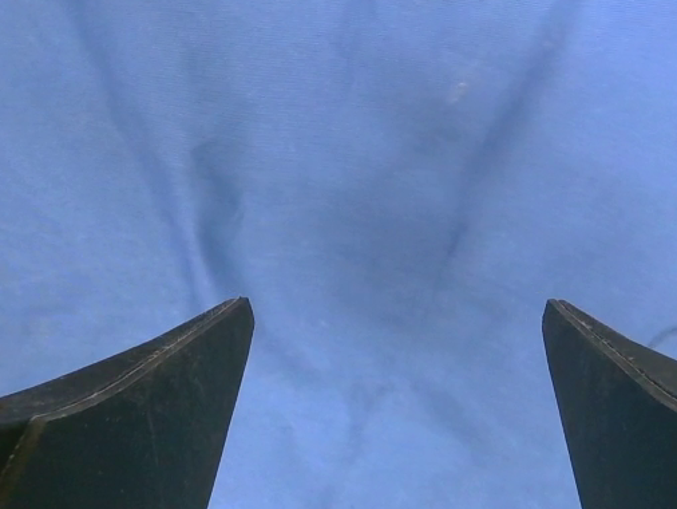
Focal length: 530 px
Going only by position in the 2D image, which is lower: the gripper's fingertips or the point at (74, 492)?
the point at (74, 492)
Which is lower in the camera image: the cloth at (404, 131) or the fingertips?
the fingertips
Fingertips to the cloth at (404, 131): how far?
about 7.9 centimetres
